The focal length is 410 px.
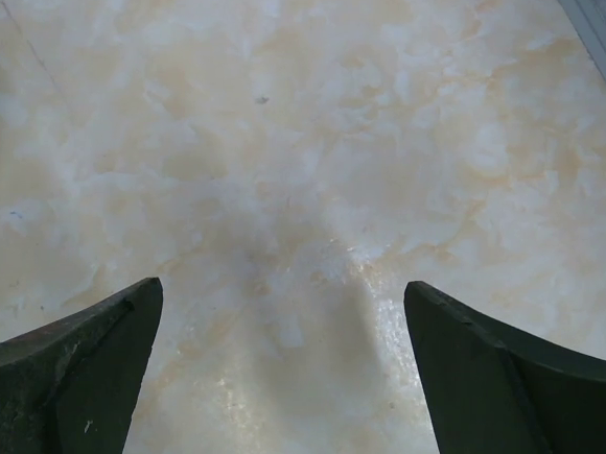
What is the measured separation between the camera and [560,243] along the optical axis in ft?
0.682

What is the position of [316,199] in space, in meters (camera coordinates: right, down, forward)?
(0.007, -0.014, 0.208)

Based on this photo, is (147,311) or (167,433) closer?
(147,311)

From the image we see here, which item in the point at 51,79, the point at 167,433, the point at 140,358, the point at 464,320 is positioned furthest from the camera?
the point at 51,79

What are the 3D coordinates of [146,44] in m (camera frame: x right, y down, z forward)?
(-0.084, -0.098, 0.218)

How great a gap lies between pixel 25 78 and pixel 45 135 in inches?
1.34

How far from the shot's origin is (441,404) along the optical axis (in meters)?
0.118

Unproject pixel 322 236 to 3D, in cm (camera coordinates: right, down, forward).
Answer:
(1.0, 0.5, 20.6)

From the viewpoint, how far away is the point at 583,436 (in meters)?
0.062

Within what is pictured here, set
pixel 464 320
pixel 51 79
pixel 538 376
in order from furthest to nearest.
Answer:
pixel 51 79, pixel 464 320, pixel 538 376

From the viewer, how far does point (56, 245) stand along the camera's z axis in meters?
0.202

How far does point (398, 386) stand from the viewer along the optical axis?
197mm

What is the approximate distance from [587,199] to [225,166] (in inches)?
7.35

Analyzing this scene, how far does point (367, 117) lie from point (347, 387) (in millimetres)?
137

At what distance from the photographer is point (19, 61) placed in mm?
215

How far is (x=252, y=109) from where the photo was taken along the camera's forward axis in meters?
0.214

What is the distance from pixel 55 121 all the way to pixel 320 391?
0.635 feet

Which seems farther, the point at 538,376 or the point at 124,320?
the point at 124,320

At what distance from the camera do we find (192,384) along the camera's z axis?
0.195 metres

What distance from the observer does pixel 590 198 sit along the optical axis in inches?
8.33

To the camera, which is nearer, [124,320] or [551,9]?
[124,320]

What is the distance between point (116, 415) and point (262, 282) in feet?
0.325

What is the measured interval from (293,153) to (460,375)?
0.138 meters
